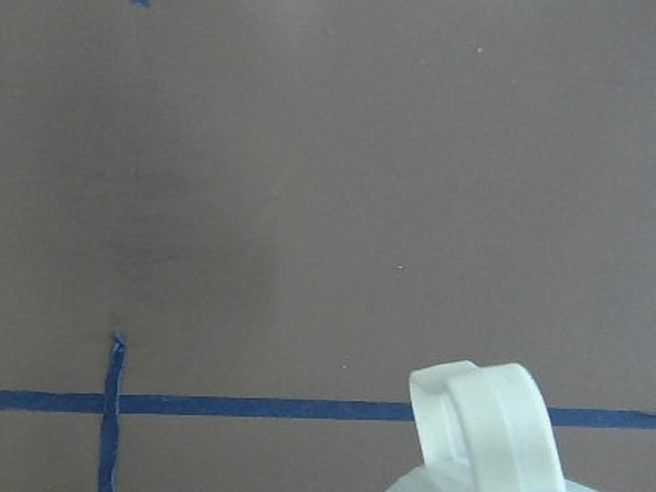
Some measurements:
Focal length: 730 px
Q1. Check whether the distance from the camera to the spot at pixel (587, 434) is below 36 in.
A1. yes

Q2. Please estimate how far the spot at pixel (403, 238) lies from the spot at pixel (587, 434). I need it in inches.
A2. approximately 6.0 in

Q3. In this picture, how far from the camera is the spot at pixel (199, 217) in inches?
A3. approximately 15.2 in

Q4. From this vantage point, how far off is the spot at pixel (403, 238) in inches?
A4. approximately 15.7 in

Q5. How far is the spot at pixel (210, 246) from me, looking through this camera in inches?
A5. approximately 15.2 in

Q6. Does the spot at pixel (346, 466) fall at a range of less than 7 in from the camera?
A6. no

